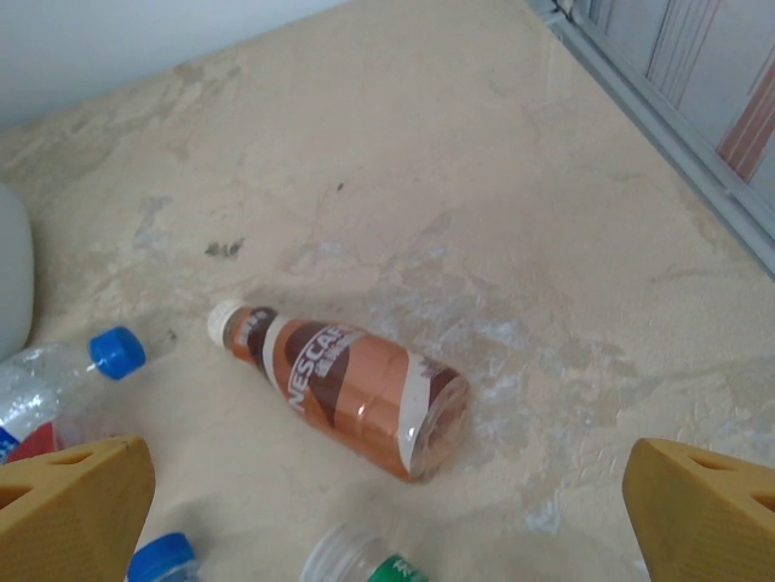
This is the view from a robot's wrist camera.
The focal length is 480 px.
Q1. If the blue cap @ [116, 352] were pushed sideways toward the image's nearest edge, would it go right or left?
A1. Left.

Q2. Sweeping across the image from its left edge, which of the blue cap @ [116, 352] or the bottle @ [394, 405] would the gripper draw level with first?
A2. The blue cap.

